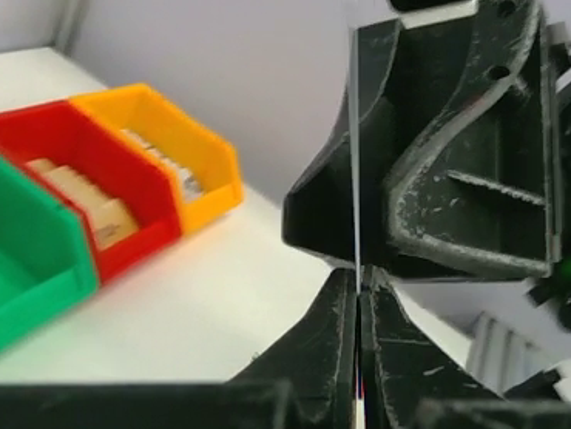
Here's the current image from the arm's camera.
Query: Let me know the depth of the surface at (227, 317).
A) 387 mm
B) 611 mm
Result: B
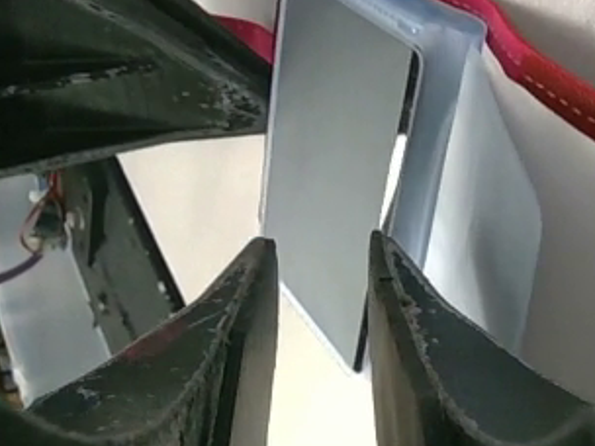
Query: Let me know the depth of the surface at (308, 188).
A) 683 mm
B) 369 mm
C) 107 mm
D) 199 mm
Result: D
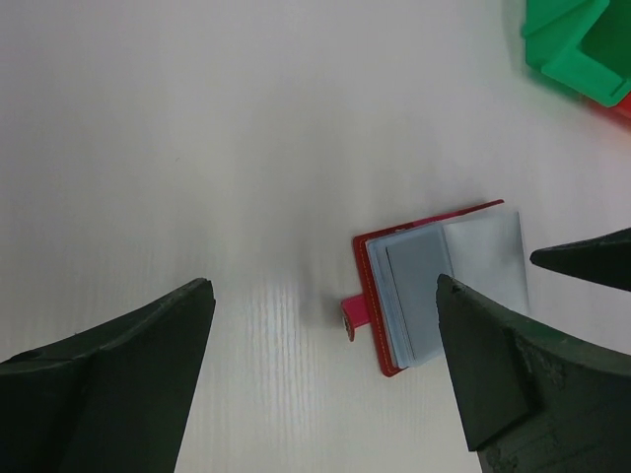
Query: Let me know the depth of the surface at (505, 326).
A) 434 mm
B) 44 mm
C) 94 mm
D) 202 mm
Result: C
